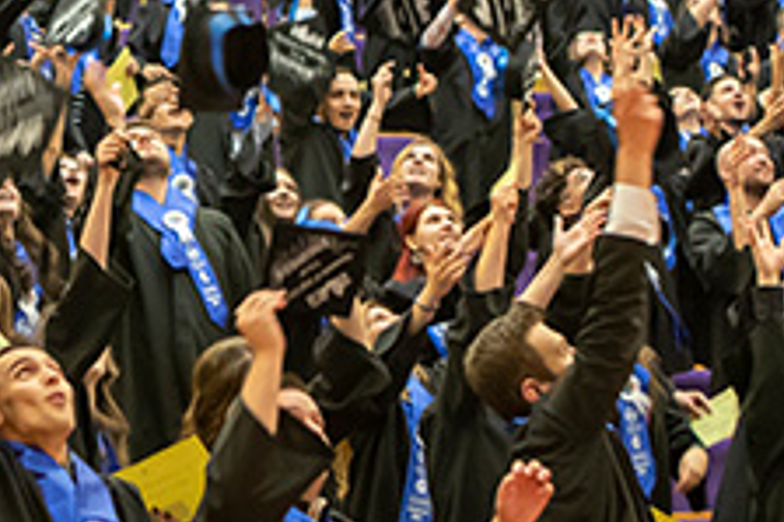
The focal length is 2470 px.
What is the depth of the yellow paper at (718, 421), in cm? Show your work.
Endpoints: (693, 431), (739, 402)
Physical size ≈ 13.5 cm
Size in the image = sqrt((739 - 693)^2 + (431 - 402)^2) = 54 px
Depth = focal length * physical size / size in the image = 2470 * 13.5 / 54 = 617.5 cm
